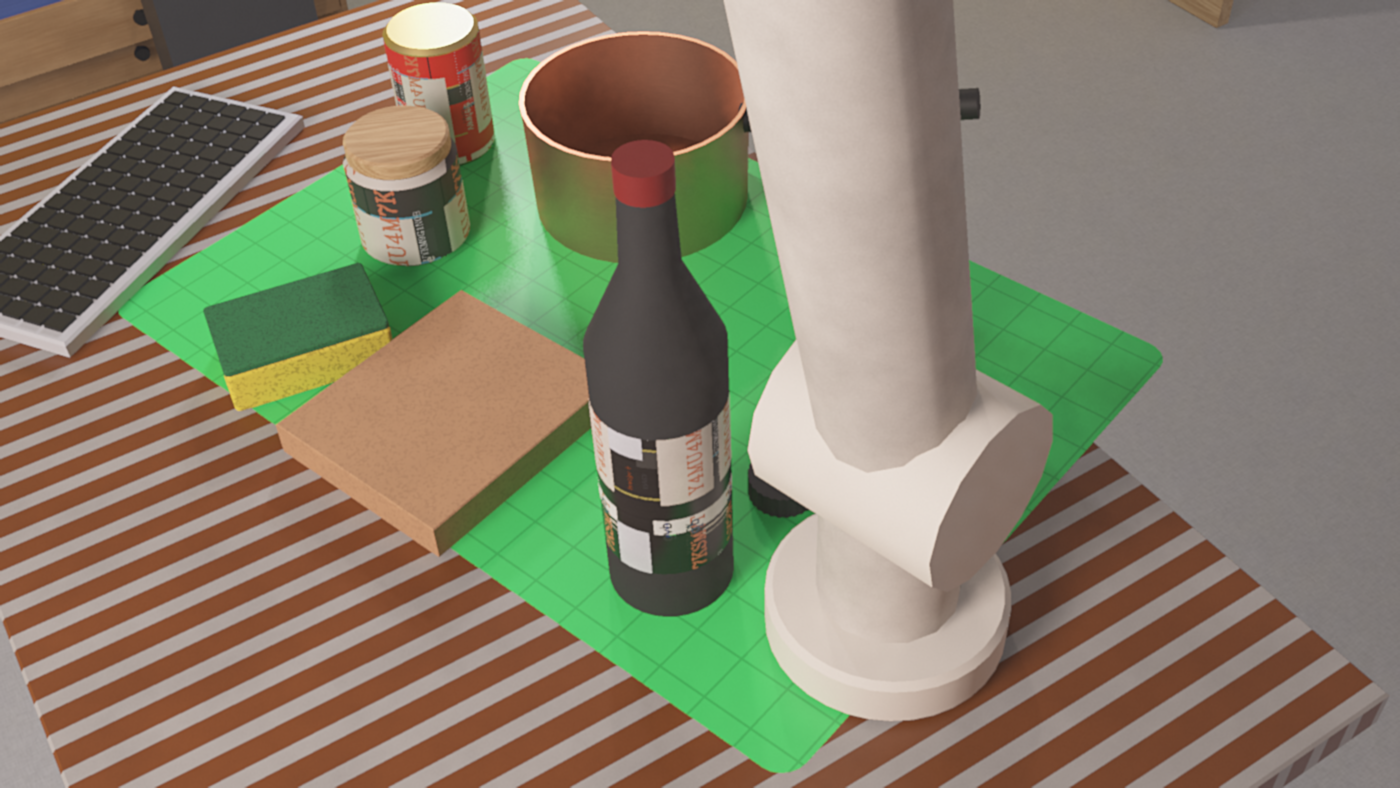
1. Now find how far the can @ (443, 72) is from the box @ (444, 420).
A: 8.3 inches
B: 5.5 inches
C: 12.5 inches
C
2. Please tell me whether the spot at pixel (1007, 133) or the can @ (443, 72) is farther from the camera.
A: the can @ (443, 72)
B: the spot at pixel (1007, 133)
B
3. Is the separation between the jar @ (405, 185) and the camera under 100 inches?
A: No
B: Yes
B
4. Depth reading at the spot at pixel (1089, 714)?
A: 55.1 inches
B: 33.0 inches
B
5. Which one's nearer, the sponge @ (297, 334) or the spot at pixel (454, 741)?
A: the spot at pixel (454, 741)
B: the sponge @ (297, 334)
A
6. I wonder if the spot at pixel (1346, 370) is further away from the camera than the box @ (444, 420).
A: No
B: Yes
B
